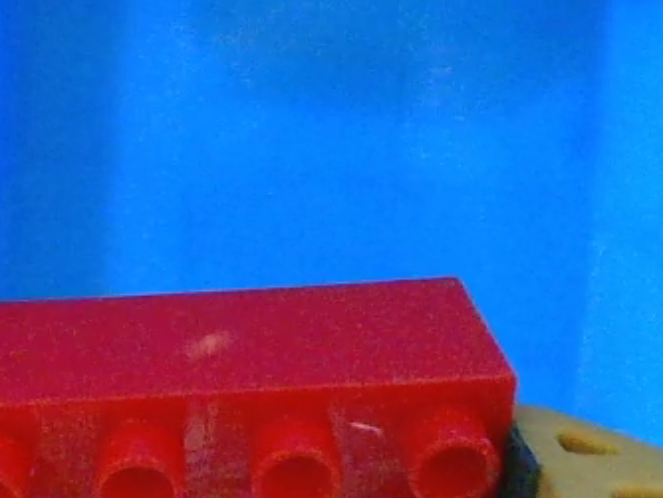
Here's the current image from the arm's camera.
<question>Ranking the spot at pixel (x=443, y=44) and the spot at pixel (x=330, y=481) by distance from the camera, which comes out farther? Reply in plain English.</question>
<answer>Looks like the spot at pixel (x=443, y=44).</answer>
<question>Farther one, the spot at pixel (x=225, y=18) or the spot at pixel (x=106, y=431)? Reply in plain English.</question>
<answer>Probably the spot at pixel (x=225, y=18).</answer>
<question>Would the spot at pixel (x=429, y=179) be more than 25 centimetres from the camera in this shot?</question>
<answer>No</answer>
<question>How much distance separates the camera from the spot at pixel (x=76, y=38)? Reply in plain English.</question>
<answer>About 16.3 centimetres from the camera.</answer>
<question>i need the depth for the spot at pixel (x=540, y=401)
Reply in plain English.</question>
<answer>About 18.1 centimetres from the camera.</answer>
